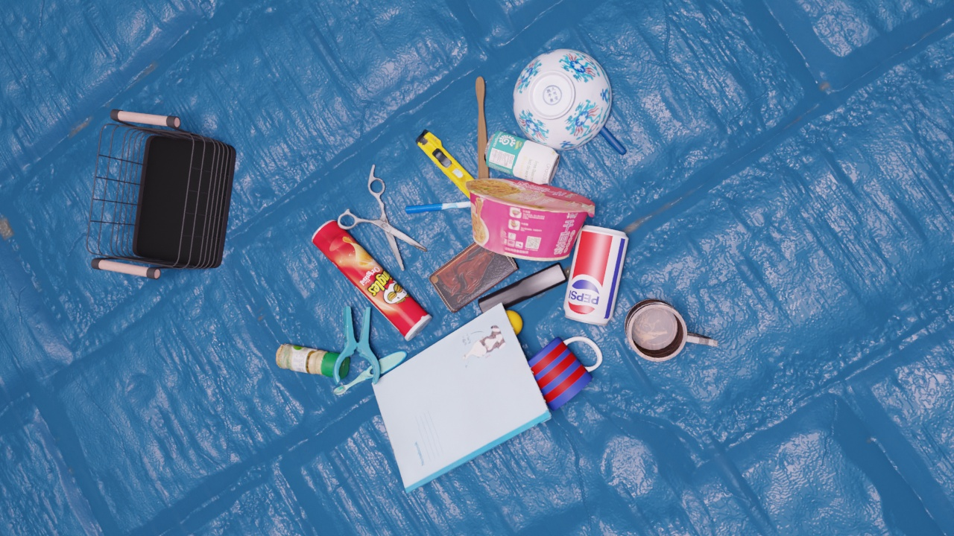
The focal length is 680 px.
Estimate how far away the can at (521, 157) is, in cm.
99.2
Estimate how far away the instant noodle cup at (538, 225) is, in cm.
94.3
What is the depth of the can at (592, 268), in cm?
96.4
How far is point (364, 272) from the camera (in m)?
1.01
